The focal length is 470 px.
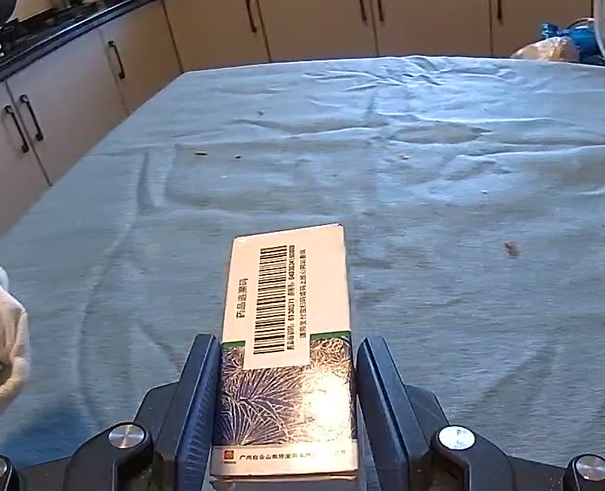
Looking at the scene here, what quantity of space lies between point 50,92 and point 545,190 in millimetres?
1165

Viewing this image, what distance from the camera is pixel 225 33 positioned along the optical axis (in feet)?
4.821

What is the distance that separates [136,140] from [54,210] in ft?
0.404

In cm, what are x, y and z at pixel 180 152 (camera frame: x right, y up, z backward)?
(-11.1, 8.4, -40.6)

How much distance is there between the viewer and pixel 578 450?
0.153m

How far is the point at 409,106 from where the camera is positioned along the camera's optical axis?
1.358ft

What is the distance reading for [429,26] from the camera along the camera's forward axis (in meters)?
1.279

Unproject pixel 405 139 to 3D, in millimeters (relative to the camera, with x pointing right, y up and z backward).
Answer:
(85, 86, -364)

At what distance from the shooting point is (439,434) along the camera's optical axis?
84 millimetres

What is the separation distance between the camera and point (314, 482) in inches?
3.76

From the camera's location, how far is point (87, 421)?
0.649ft

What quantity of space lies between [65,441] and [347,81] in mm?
434

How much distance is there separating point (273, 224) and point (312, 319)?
18.3cm

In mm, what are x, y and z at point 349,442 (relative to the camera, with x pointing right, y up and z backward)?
(11, -45, -98)

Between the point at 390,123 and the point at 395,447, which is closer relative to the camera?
the point at 395,447

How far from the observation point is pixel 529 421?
169mm

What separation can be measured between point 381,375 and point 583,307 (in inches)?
6.37

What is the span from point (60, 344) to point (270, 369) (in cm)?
18.5

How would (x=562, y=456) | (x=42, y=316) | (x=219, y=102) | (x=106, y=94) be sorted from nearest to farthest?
(x=562, y=456)
(x=42, y=316)
(x=219, y=102)
(x=106, y=94)

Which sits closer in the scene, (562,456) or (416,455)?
(416,455)

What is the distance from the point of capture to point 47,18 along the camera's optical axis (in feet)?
4.750

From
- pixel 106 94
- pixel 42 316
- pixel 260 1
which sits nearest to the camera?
pixel 42 316
